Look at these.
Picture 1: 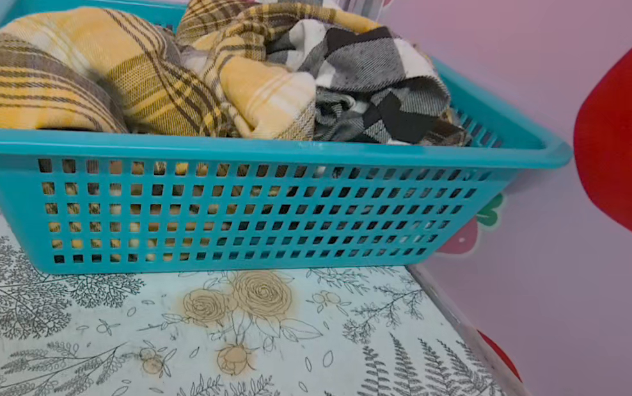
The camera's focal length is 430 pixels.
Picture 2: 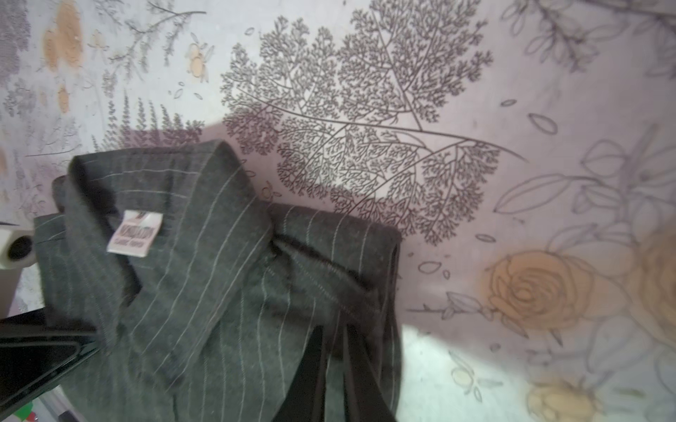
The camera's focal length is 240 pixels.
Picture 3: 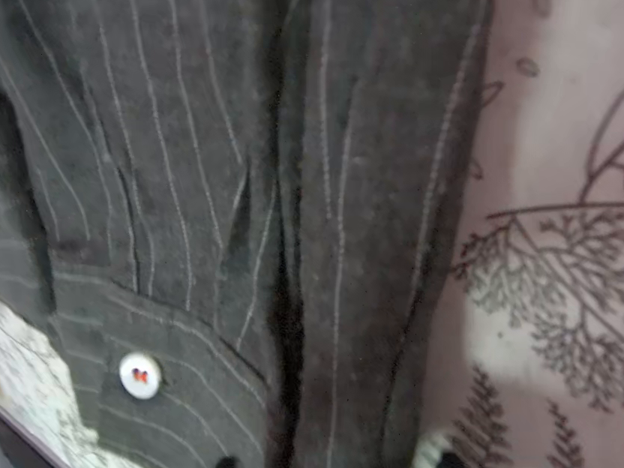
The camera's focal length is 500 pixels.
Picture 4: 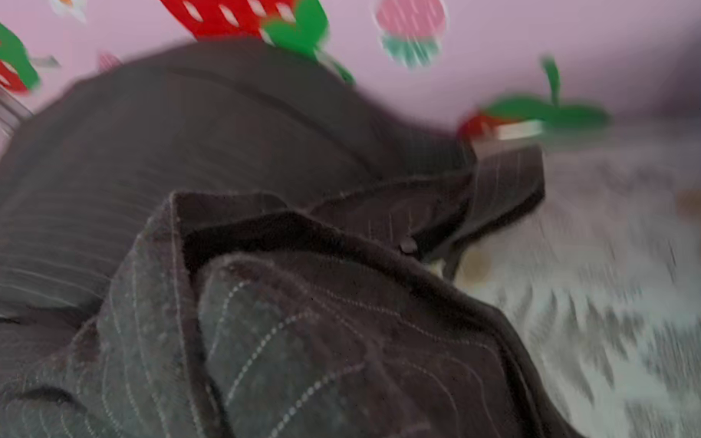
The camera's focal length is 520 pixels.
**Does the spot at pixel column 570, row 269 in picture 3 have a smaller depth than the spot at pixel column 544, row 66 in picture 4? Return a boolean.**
True

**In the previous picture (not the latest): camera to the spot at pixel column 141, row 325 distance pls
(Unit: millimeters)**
Approximately 141 millimeters.

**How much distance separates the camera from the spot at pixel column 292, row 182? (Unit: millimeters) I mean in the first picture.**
Approximately 238 millimeters.

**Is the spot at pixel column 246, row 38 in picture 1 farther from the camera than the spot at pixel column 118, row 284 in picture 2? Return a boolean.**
True

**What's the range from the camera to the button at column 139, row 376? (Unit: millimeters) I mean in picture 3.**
Approximately 154 millimeters.

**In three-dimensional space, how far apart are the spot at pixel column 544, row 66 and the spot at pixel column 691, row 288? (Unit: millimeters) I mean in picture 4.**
Approximately 206 millimeters.

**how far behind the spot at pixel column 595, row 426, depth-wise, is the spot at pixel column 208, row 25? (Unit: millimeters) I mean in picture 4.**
Approximately 178 millimeters.

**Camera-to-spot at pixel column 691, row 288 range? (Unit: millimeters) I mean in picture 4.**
Approximately 376 millimeters.

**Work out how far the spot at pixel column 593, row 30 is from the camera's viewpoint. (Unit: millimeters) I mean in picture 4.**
Approximately 424 millimeters.

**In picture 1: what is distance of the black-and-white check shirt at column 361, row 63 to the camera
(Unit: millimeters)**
Approximately 266 millimeters.

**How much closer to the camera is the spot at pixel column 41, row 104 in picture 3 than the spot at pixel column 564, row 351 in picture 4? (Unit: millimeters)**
275 millimeters.

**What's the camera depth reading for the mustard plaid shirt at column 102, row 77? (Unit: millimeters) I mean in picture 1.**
Approximately 224 millimeters.

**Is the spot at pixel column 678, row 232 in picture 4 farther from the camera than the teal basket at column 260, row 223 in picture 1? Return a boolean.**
True

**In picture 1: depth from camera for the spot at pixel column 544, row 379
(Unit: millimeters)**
Approximately 321 millimeters.

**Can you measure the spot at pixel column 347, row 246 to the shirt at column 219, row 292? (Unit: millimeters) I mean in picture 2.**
Approximately 67 millimeters.

